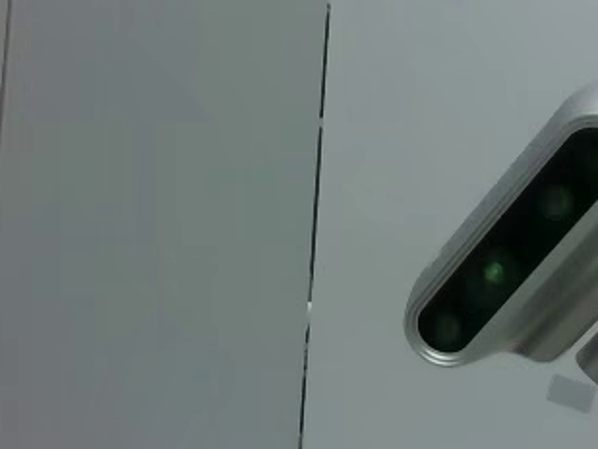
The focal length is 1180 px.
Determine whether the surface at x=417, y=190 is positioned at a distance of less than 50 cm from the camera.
No.
